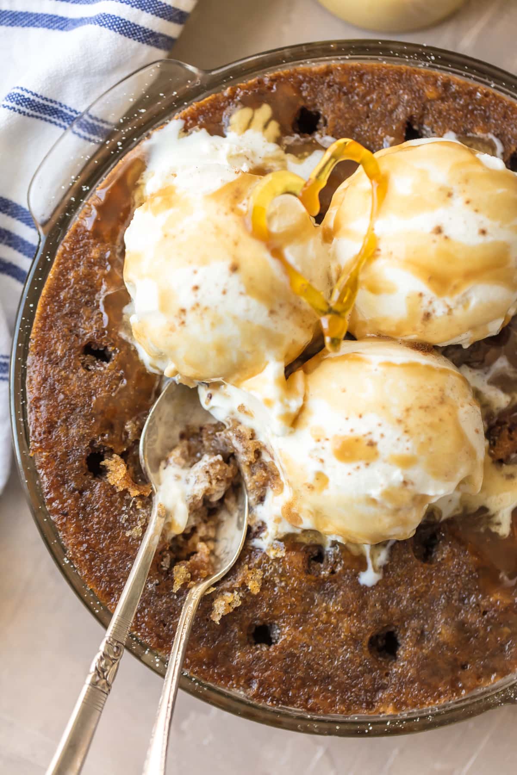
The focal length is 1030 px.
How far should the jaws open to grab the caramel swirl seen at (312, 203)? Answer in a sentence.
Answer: I'd say 1.4 inches.
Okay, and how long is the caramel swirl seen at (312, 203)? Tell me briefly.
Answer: close to 2.5 inches
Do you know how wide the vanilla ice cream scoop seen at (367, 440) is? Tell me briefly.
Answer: About 2.8 inches across.
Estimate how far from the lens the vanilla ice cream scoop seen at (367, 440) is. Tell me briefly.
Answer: Estimated at 13.3 inches.
